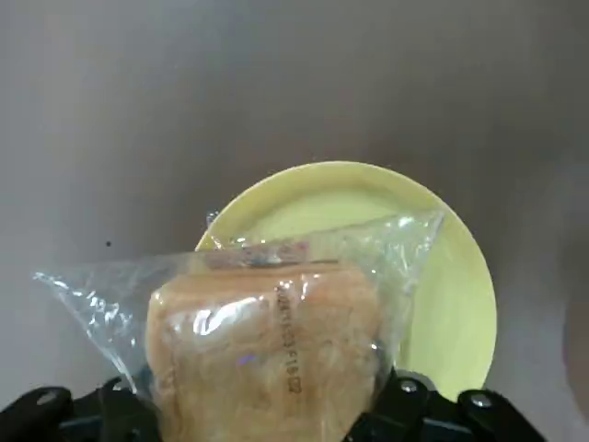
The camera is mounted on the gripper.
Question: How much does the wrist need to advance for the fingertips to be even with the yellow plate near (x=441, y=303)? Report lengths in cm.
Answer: Roughly 6.8 cm

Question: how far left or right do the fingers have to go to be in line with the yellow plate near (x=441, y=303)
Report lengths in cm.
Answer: 9.8 cm to the right

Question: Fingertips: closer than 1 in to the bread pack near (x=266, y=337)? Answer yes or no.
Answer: No

